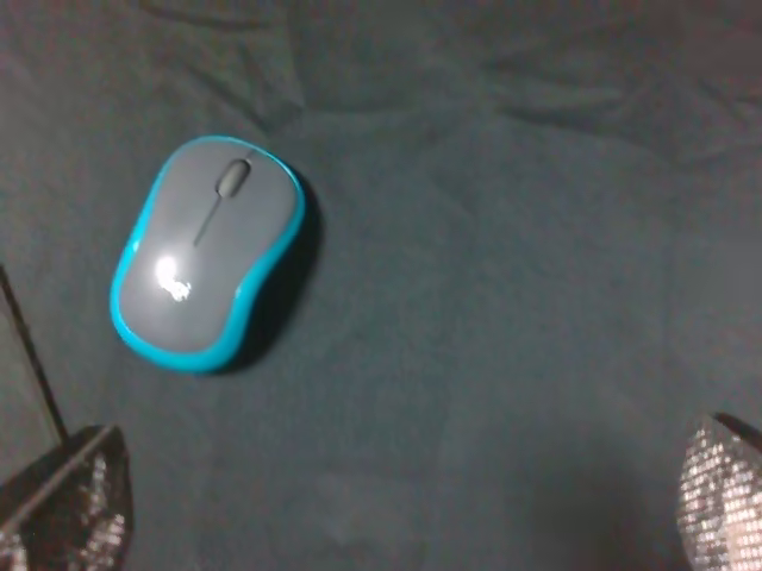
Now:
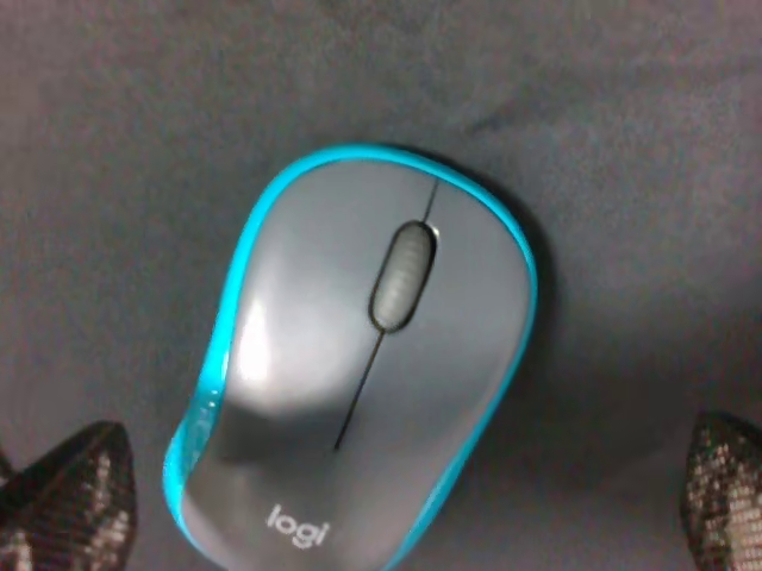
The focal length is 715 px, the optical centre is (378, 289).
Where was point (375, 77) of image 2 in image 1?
[233, 119]
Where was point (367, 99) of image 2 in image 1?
[229, 129]
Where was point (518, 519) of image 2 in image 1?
[312, 360]
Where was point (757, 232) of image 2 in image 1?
[420, 194]
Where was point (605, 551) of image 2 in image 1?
[363, 381]
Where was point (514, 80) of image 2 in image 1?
[298, 122]
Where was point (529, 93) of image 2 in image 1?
[305, 128]
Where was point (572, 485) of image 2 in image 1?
[341, 337]
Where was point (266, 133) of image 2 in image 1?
[179, 143]
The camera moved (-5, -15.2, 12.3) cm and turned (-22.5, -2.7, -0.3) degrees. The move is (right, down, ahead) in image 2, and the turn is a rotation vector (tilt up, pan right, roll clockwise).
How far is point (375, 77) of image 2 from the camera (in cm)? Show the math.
In image 1: (233, 119)
Lens distortion: small
With the camera's turn undone = (233, 119) rotated by (22.5, 2.7, 0.3) degrees = (245, -225)
Parallax in y = -225 - 77 = -302 px
Pixels from centre = -225 - 289 = -514 px
Depth = (focal length * move down - pixels from centre * move ahead) / parallax = (715 * (-15.2) - (-514) * 12.3) / (-302) = (-10868 - (-6322.2)) / (-302) = -4545.8 / (-302) = 15.1 cm
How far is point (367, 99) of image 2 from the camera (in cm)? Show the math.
In image 1: (229, 129)
Lens distortion: small
With the camera's turn undone = (229, 129) rotated by (22.5, 2.7, 0.3) degrees = (241, -211)
Parallax in y = -211 - 99 = -310 px
Pixels from centre = -211 - 289 = -500 px
Depth = (focal length * move down - pixels from centre * move ahead) / parallax = (715 * (-15.2) - (-500) * 12.3) / (-310) = (-10868 - (-6150)) / (-310) = -4718 / (-310) = 15.2 cm
